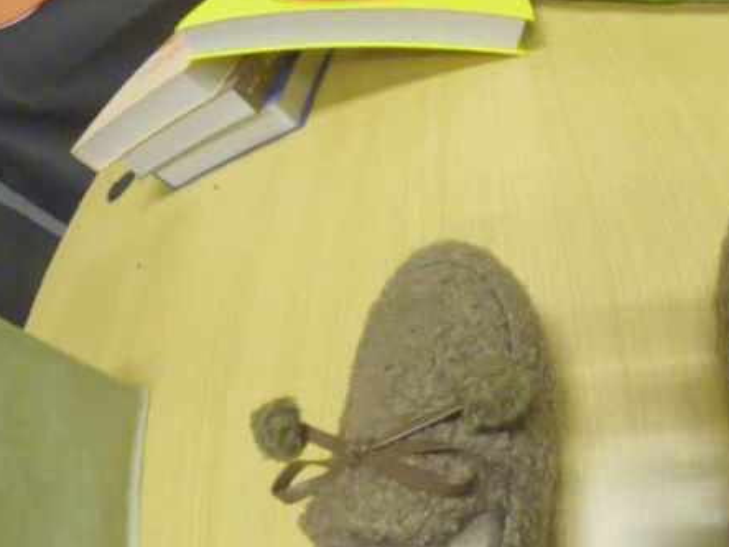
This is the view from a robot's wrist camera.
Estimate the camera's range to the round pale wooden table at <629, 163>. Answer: Roughly 271 millimetres.
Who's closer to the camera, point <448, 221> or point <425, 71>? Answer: Point <448, 221>, it seems.
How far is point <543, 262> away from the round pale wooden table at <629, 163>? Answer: My estimate is 87 millimetres.
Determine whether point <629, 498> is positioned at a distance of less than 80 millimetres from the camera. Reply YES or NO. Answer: NO
